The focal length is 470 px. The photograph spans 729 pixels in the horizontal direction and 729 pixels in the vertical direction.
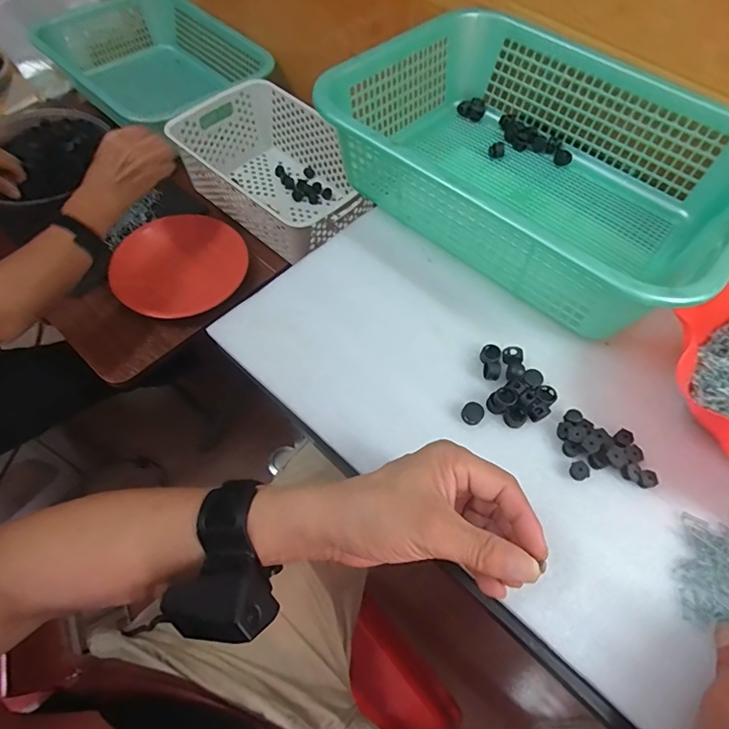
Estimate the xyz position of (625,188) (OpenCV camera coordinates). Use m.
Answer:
(0.297, -0.200, 0.540)

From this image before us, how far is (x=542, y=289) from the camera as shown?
1.356 ft

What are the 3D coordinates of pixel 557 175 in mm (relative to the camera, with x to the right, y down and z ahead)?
(224, -220, 552)

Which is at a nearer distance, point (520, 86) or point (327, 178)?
point (520, 86)

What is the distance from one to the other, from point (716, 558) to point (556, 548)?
4.25 inches

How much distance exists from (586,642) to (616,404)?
181 mm

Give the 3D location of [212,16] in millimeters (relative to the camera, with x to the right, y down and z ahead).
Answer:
(-295, -675, 919)

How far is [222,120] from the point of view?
81.3 centimetres

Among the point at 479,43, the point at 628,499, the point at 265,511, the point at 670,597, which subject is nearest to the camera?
the point at 265,511

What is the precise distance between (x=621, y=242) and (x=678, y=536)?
30.4 centimetres

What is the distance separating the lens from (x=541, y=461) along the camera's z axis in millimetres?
374

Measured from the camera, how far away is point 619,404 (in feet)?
1.285

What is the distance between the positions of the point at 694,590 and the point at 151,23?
51.58 inches

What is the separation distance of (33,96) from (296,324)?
0.911 meters

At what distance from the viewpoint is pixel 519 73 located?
576 mm

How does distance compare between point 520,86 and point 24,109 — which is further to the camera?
point 24,109

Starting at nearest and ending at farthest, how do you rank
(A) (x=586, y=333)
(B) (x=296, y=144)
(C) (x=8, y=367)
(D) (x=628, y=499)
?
(D) (x=628, y=499) < (A) (x=586, y=333) < (C) (x=8, y=367) < (B) (x=296, y=144)

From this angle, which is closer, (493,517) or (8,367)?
(493,517)

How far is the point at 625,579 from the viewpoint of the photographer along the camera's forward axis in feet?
1.094

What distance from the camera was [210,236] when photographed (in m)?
0.777

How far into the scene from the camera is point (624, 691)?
296mm

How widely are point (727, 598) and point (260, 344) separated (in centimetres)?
39.3

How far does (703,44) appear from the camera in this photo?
0.468 metres
